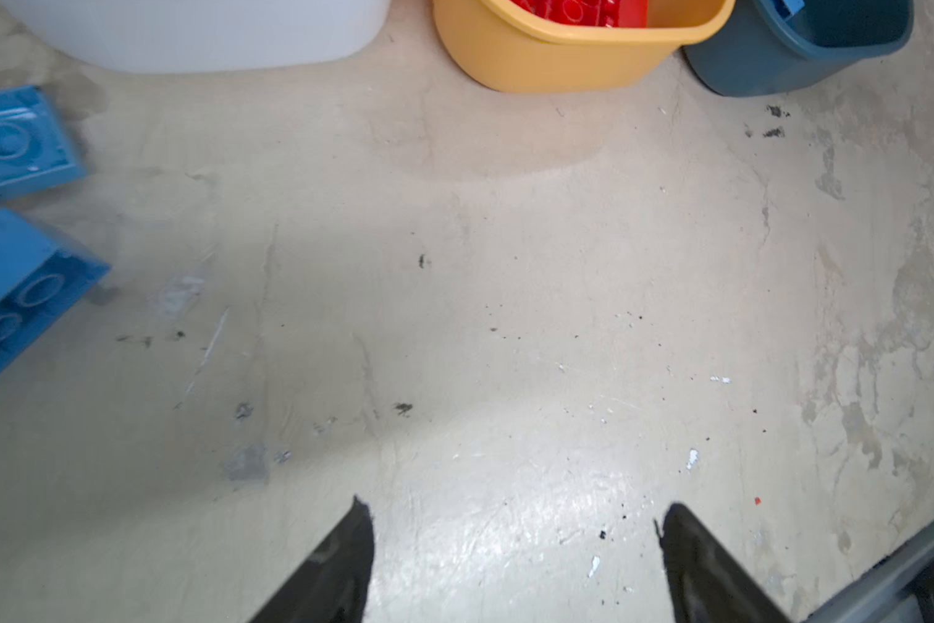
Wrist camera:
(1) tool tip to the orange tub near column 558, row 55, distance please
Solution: About 17.5 centimeters.
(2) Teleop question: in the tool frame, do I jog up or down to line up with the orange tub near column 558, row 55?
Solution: Up.
